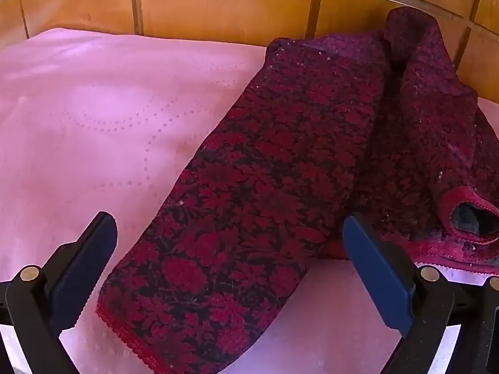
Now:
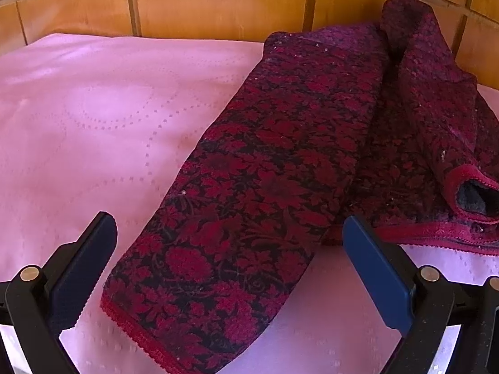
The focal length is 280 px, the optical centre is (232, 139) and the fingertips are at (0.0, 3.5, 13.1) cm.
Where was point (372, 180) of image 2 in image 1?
[369, 195]
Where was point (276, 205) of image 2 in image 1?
[273, 219]
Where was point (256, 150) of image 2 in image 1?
[254, 162]
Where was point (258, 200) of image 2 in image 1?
[255, 213]
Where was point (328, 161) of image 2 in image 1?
[325, 176]
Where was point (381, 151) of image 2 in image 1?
[378, 165]
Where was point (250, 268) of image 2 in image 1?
[244, 281]
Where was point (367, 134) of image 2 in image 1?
[365, 149]
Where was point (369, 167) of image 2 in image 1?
[366, 181]
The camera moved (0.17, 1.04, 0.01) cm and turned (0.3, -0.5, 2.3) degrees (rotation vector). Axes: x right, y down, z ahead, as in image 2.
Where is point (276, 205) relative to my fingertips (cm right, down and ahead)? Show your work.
Same point in image 1: (273, 219)
Lens distortion: too large to triangulate
Depth by eye ≈ 20.5 cm
Right of the camera = (x - centre x) * depth / focal length = (276 - 232) * 20.5 / 280 = 3.2 cm
Down from the camera = (y - centre y) * depth / focal length = (205 - 139) * 20.5 / 280 = 4.8 cm
Offset = (right, down, depth) - fingertips = (3.2, 4.8, 20.5) - (0.0, 3.5, 13.1) = (3.2, 1.3, 7.4) cm
Between the fingers? no
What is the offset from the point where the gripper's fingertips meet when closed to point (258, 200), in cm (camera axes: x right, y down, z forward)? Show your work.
Same point in image 1: (255, 213)
Lens distortion: small
Corrected for the turn = (255, 213) rotated by (-0.3, 0.5, -2.3) degrees = (260, 214)
Shift in y = 214 - 200 = 14 px
Pixels from centre = 214 - 139 = 75 px
Depth = (focal length * move down - pixels from centre * move ahead) / shift = (280 * 1.04 - 75 * 0.01) / 14 = (291.2 - 0.75) / 14 = 290.45 / 14 = 20.7 cm
Right of the camera = (x - centre x) * depth / focal length = (258 - 232) * 20.7 / 280 = 1.9 cm
Down from the camera = (y - centre y) * depth / focal length = (200 - 139) * 20.7 / 280 = 4.5 cm
Offset = (right, down, depth) - fingertips = (1.9, 4.5, 20.7) - (0.0, 3.5, 13.1) = (1.9, 1.0, 7.6) cm
Between the fingers? no
